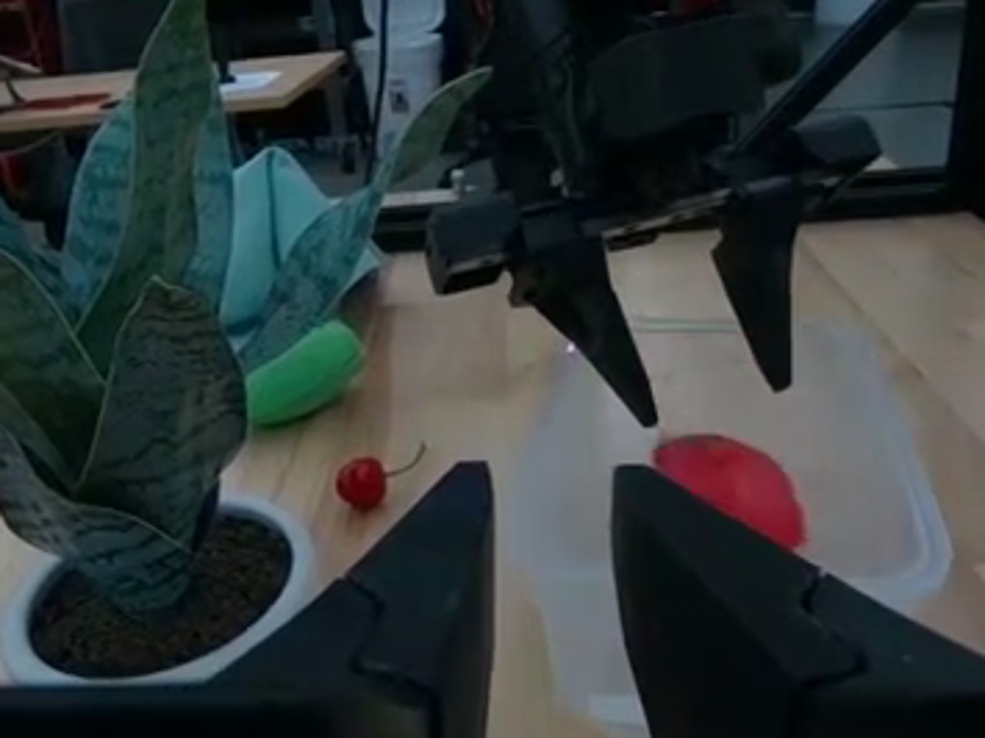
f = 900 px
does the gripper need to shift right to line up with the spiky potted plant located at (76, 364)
No.
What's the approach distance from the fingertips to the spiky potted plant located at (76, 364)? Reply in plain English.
In the gripper's forward direction, the gap from the tips to the spiky potted plant located at (76, 364) measures 4 inches.
